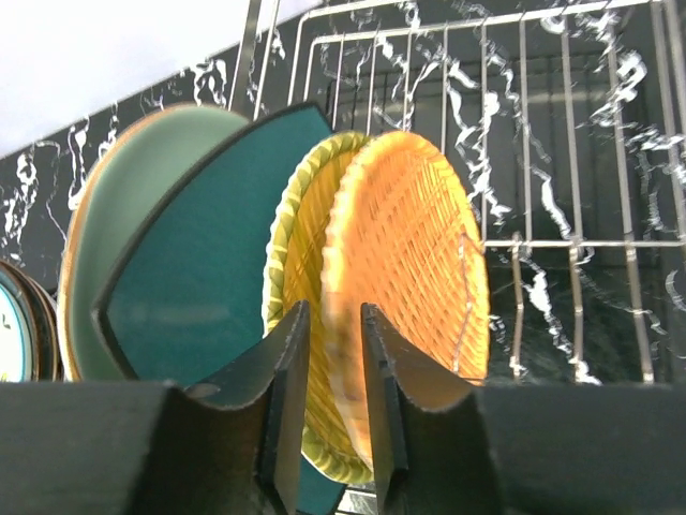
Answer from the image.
<question>Find the distance between the surface at <374, 357> and the camera.</question>
<answer>10.5 cm</answer>
<question>What's the range from the camera to the surface at <113, 232>?</question>
<answer>15.6 cm</answer>
<question>From the camera's point of view, is the surface at <108, 374> or the surface at <14, 269> farther away?</question>
<answer>the surface at <14, 269></answer>
<question>In terms of distance to the camera, which is greater: the surface at <299, 263> or the surface at <429, 44>?</question>
<answer>the surface at <429, 44></answer>
<question>What's the distance from my viewpoint to the surface at <31, 425>?</question>
<answer>3.2 cm</answer>
